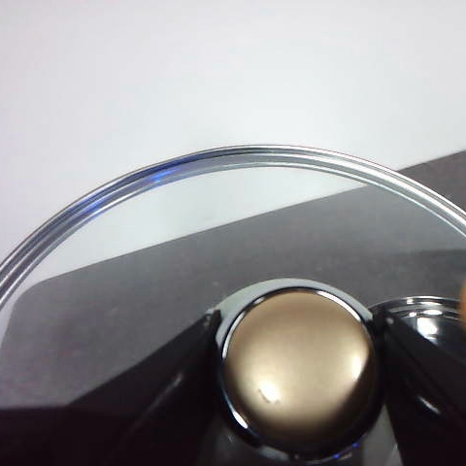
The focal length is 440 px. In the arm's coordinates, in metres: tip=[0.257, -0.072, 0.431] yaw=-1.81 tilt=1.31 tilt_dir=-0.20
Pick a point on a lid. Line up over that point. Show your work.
Lid: at (272, 160)
Going straight down, the gripper lands: below the picture
Gap right in the picture ≈ -0.009 m
Gap up in the picture ≈ 0.083 m
Picture right, in the arm's axes = (cos(yaw), sin(yaw)) = (cos(-1.81), sin(-1.81)) = (-0.237, -0.972)
Picture up, in the arm's axes = (-sin(yaw), cos(yaw)) = (0.972, -0.237)
Move = gap right × picture right + gap up × picture up = -0.009 × (-0.237, -0.972) + 0.083 × (0.972, -0.237) = (0.083, -0.011) m
Target = tip + move = (0.257, -0.072) + (0.083, -0.011) = (0.340, -0.083) m
Distance to move = √(0.083² + (-0.011)²) = 0.084 m
Lined up to begin with (within 0.02 m)? 0.084 ≥ 0.02, so no
